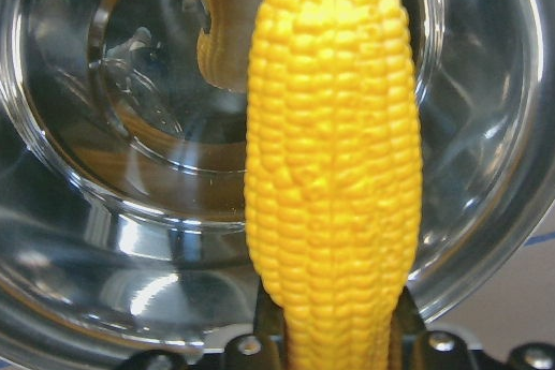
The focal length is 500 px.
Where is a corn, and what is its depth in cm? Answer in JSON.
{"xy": [334, 175], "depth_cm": 12.2}
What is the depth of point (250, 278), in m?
0.259
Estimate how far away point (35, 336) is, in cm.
18.5
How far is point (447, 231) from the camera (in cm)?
22.6
